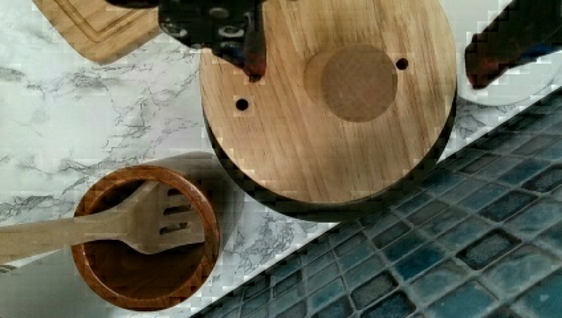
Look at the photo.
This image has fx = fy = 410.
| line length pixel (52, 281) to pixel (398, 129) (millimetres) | 299 |
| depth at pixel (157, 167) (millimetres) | 247 |
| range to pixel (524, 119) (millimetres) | 401 |
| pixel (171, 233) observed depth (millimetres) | 333 |
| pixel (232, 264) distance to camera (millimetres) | 401 |
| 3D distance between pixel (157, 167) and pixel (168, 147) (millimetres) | 148 |
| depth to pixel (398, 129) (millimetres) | 235 |
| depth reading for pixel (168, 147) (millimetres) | 391 |
